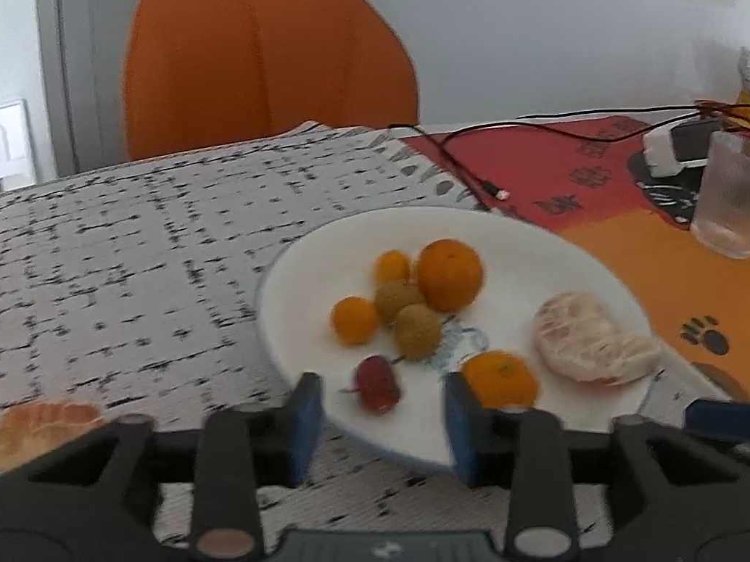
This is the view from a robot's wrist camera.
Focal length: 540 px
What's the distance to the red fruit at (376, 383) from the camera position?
24 centimetres.
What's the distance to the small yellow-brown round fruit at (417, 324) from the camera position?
28 centimetres.
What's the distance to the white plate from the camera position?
34 centimetres.
